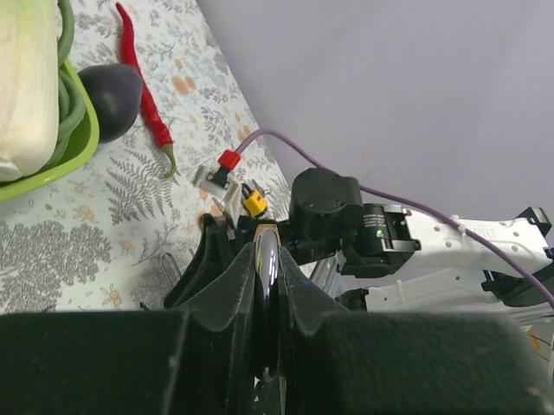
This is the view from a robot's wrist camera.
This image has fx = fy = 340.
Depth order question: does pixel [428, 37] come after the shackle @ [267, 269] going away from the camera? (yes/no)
Yes
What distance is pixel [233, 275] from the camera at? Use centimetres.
10.3 centimetres
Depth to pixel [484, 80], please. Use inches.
27.0 inches
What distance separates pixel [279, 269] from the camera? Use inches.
4.4 inches
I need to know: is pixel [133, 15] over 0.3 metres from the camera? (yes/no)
Yes
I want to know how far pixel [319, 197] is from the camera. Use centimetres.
31.9 centimetres
